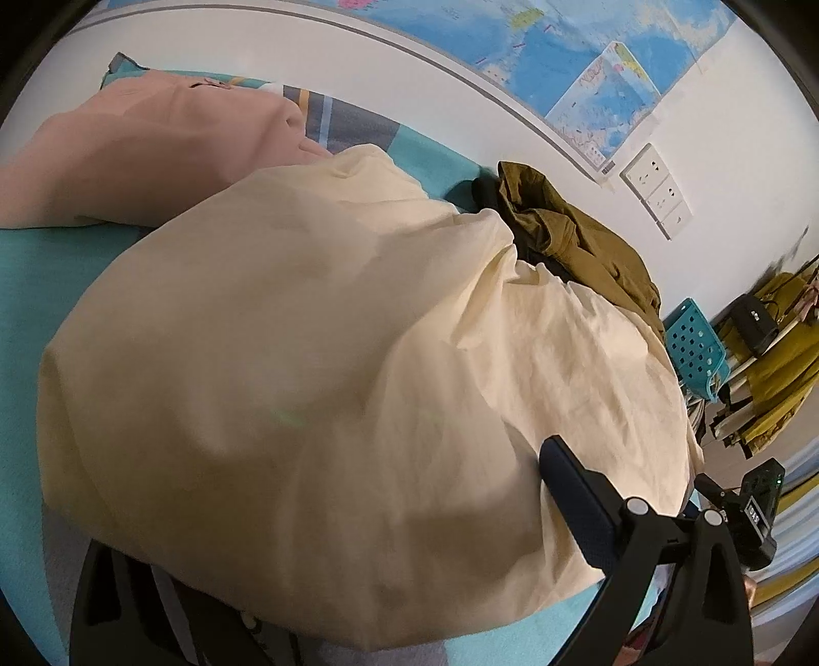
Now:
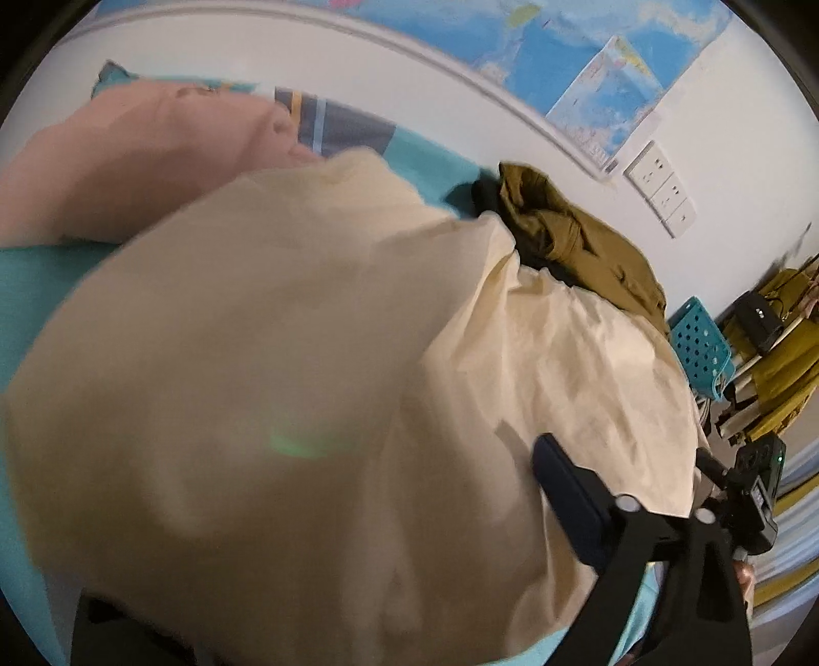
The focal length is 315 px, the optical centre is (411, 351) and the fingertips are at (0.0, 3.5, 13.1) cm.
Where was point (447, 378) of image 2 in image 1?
[441, 351]
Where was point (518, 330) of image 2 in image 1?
[516, 316]
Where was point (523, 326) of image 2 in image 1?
[521, 312]
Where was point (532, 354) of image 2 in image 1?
[528, 338]
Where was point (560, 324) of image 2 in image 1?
[556, 312]
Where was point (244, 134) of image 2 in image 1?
[258, 126]
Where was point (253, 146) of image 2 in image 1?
[266, 138]
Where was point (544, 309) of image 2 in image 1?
[540, 297]
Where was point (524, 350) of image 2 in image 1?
[521, 333]
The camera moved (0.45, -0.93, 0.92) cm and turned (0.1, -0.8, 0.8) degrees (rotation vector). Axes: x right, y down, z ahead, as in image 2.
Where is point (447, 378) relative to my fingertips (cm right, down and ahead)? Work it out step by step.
In image 1: (441, 351)
Lens distortion: small
Without the rotation = (441, 351) rotated by (-0.1, 0.8, -0.8) degrees = (445, 351)
Disparity in y = 351 − 378 = -27 px
Pixels from centre = 351 − 351 = 0 px
Depth = (focal length × move down − pixels from centre × move ahead) ÷ disparity = (315 × (-0.93) − 0 × 0.92) ÷ (-27) = (-292.95 − 0) ÷ (-27) = -292.95 ÷ (-27) = 10.8 cm
Right of the camera = (x − centre x) × depth ÷ focal length = (447 − 411) × 10.8 ÷ 315 = 1.2 cm
Down from the camera = (y − centre y) × depth ÷ focal length = (378 − 351) × 10.8 ÷ 315 = 0.9 cm
From the fingertips = (right, down, depth) − fingertips = (1.2, 0.9, 10.8) − (0.0, 3.5, 13.1) = (1.2, -2.6, -2.3) cm
Between the fingers? no
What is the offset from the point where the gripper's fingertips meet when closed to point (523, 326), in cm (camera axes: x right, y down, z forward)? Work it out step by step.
In image 1: (521, 312)
Lens distortion: small
Without the rotation = (521, 312) rotated by (-0.1, 0.8, -0.8) degrees = (525, 311)
Disparity in y = 311 − 326 = -15 px
Pixels from centre = 311 − 351 = -40 px
Depth = (focal length × move down − pixels from centre × move ahead) ÷ disparity = (315 × (-0.93) − (-40) × 0.92) ÷ (-15) = (-292.95 − (-36.8)) ÷ (-15) = -256.15 ÷ (-15) = 17.1 cm
Right of the camera ≈ 6.4 cm
Down from the camera ≈ -1.4 cm
From the fingertips = (right, down, depth) − fingertips = (6.4, -1.4, 17.1) − (0.0, 3.5, 13.1) = (6.4, -4.9, 4.0) cm
Between the fingers? no
